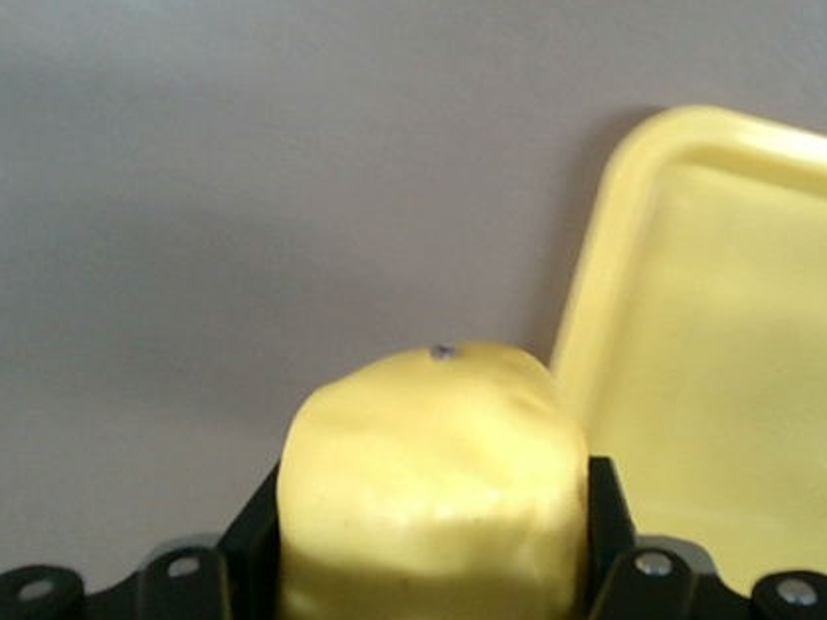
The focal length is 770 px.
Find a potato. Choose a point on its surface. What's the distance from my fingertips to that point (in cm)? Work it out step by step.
Where the fingertips would meet: at (444, 528), depth: about 16.4 cm
Potato: at (428, 527), depth: about 11.5 cm
Forward = object depth - fingertip depth = 11.5 - 16.4 = -4.9 cm
Right of the fingertips: about 0.1 cm
Down from the fingertips: about -1.9 cm
Distance = sqrt(forward^2 + right^2 + down^2) = sqrt((-4.9)^2 + 0.1^2 + (-1.9)^2) = 5.3 cm
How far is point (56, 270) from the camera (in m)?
0.34
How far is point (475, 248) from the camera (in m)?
0.33
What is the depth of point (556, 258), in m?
0.33
